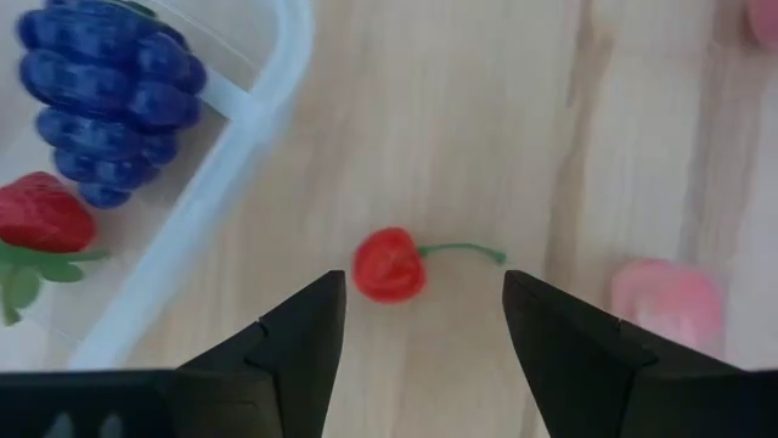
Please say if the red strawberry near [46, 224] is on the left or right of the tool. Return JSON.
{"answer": "left"}
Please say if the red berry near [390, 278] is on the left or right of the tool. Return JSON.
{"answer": "left"}
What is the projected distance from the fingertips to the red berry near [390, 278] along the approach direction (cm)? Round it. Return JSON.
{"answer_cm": 2}
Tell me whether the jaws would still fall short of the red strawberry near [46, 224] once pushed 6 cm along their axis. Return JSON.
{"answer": false}
